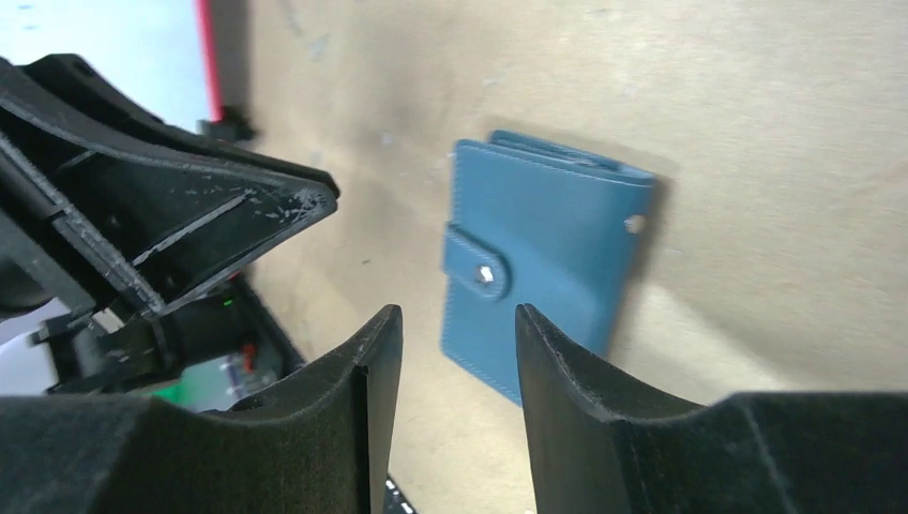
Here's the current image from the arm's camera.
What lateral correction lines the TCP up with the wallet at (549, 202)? right: 3.3 cm
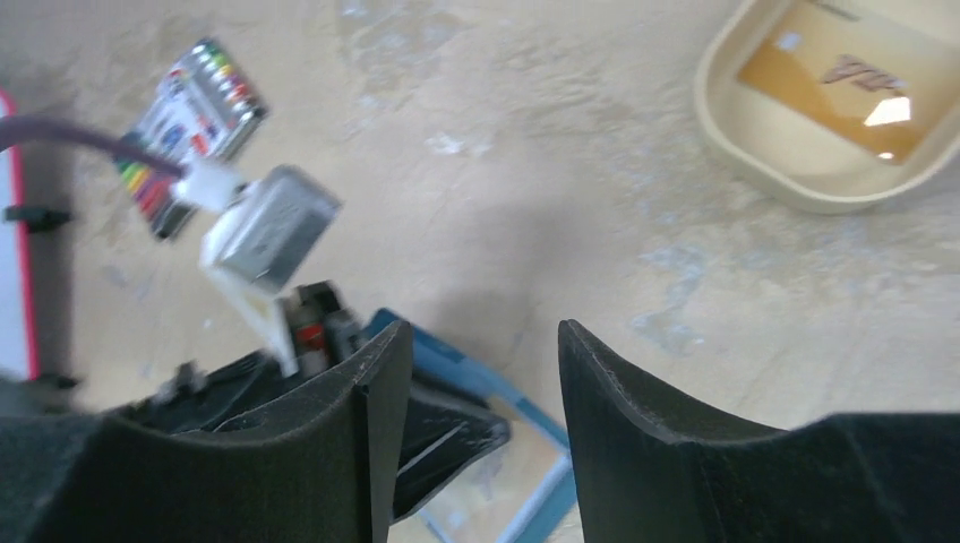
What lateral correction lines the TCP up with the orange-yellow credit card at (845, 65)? right: 17.5 cm
